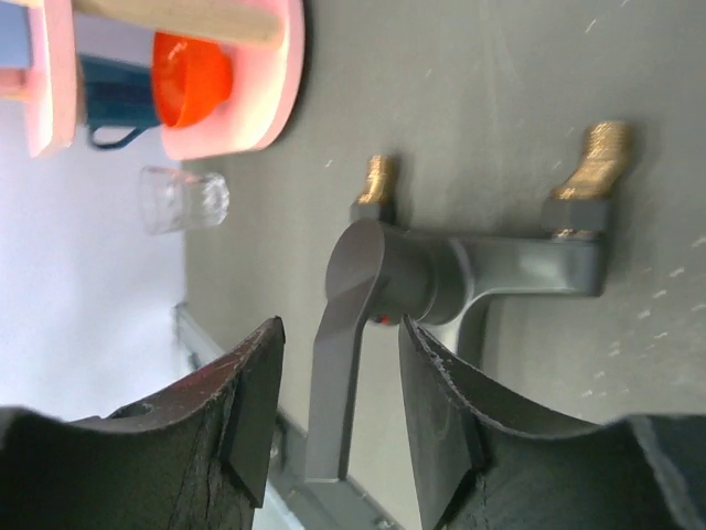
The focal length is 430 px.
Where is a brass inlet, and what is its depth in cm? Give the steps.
Pixel: (609, 138)
Endpoints: (578, 198), (622, 121)
Apparent size = sqrt((622 - 578)^2 + (198 - 121)^2) = 89 px
True size: about 3.6 cm
Depth = focal length * true size / apparent size = 430 * 3.6 / 89 = 17.4 cm
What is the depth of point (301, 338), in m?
0.447
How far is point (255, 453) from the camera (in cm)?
10.2
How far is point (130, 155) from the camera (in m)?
0.685
